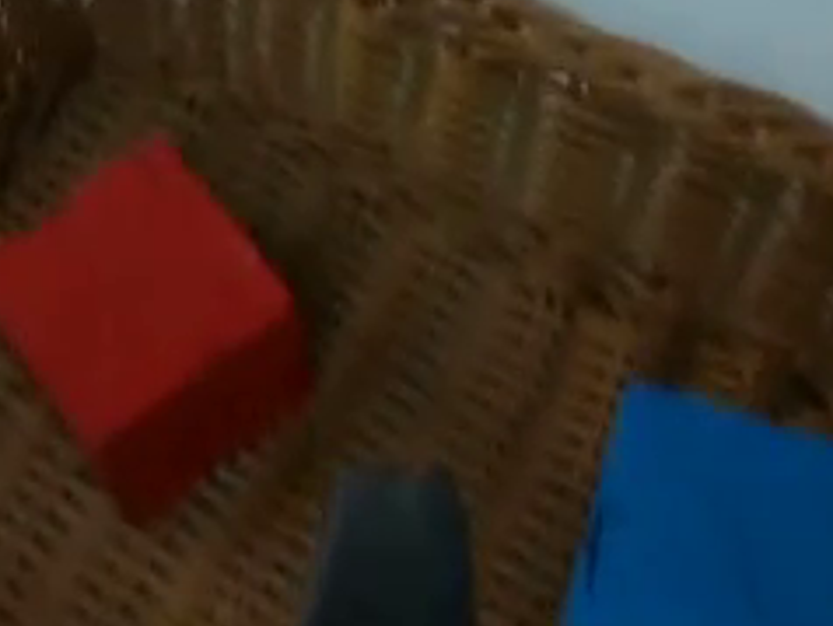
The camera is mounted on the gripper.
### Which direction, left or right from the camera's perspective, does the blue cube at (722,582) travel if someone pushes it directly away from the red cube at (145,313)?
Right.

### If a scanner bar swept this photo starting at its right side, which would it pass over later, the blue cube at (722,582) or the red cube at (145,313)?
The red cube.

